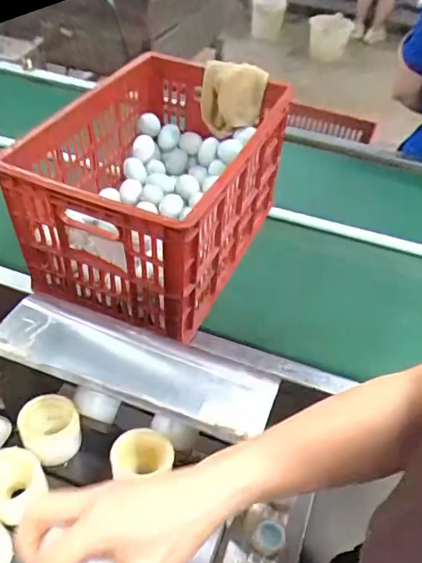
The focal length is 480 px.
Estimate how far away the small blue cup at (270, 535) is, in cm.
47.5
